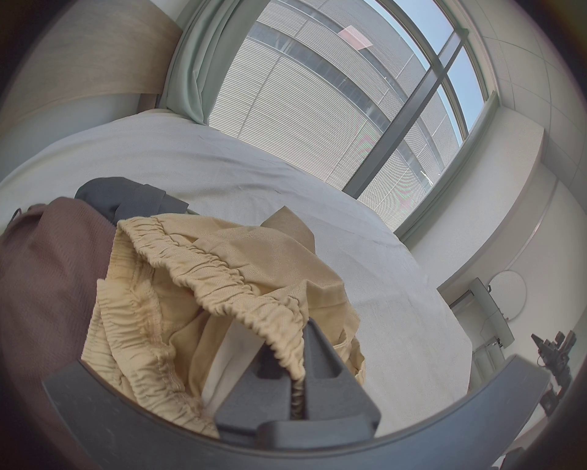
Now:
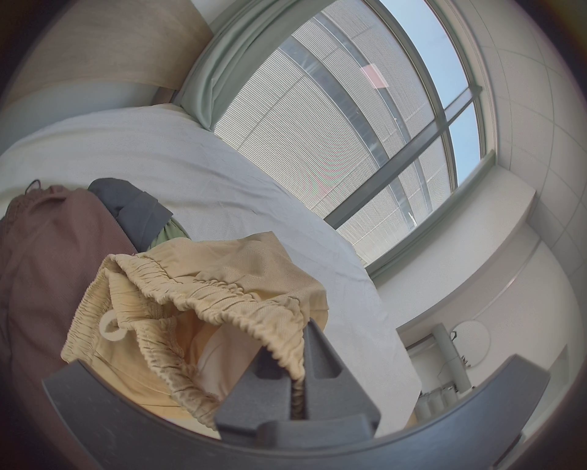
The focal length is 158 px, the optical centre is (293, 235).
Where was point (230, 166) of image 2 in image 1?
[237, 151]
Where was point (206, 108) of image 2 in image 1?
[194, 103]
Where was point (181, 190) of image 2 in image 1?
[192, 180]
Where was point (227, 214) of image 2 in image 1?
[250, 197]
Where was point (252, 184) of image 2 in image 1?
[265, 165]
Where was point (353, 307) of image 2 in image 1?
[400, 274]
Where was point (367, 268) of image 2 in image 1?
[395, 234]
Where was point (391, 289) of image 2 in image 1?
[423, 250]
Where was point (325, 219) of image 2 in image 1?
[343, 191]
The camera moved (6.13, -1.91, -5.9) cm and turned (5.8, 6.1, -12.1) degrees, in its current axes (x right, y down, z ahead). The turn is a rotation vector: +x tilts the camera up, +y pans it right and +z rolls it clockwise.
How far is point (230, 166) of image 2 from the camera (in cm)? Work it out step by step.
Same point in image 1: (237, 151)
Lens distortion: too large to triangulate
Depth ≈ 66.2 cm
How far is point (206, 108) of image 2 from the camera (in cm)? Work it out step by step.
Same point in image 1: (194, 103)
Lens distortion: too large to triangulate
Depth ≈ 67.4 cm
